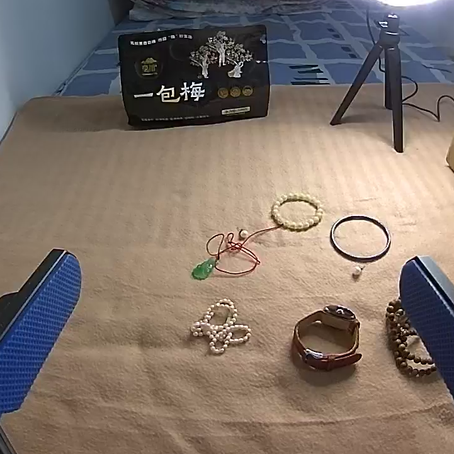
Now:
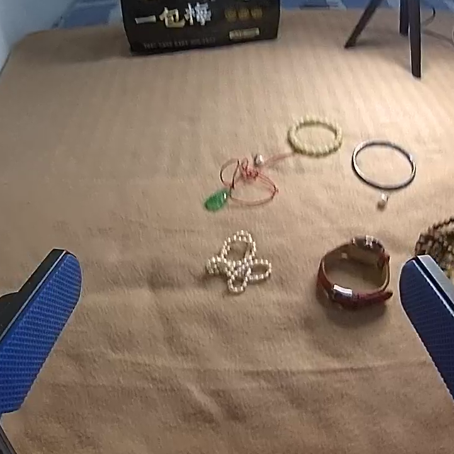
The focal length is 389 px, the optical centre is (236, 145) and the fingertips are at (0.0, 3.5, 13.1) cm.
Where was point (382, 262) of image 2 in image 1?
[353, 327]
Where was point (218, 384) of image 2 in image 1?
[197, 432]
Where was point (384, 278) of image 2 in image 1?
[354, 341]
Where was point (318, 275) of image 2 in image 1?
[293, 339]
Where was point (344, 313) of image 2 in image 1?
[315, 373]
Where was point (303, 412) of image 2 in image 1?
out of view
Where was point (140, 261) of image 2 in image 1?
[131, 321]
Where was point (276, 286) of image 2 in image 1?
[253, 348]
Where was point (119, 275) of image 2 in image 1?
[111, 333]
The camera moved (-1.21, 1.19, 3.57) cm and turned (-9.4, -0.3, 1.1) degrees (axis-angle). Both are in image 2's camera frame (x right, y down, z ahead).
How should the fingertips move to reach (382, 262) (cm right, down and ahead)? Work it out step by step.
In image 1: (353, 327)
Lens distortion: large, but it has little effect on this depth
With the camera's turn undone = (353, 327) rotated by (9.4, 0.3, -1.1) degrees = (351, 252)
Shift in x = 351 - 382 = -31 px
Pixels from centre = 351 - 236 = 115 px
Depth = (focal length × move right - pixels from centre × move ahead) / shift = (389 × (-1.21) - 115 × 3.57) / (-31) = (-470.69 - 410.55) / (-31) = -881.24 / (-31) = 28.4 cm
Right of the camera ≈ 11.7 cm
Down from the camera ≈ 9.3 cm
From the fingertips = (right, down, depth) - fingertips = (11.7, 9.3, 28.4) - (0.0, 3.5, 13.1) = (11.7, 5.8, 15.3) cm
Between the fingers? no
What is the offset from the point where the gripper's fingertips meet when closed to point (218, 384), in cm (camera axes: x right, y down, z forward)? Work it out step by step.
In image 1: (197, 432)
Lens distortion: too large to triangulate
Depth ≈ 23.7 cm
Right of the camera ≈ -1.3 cm
Down from the camera ≈ 16.9 cm
From the fingertips = (right, down, depth) - fingertips = (-1.3, 16.9, 23.7) - (0.0, 3.5, 13.1) = (-1.3, 13.4, 10.6) cm
Between the fingers? no
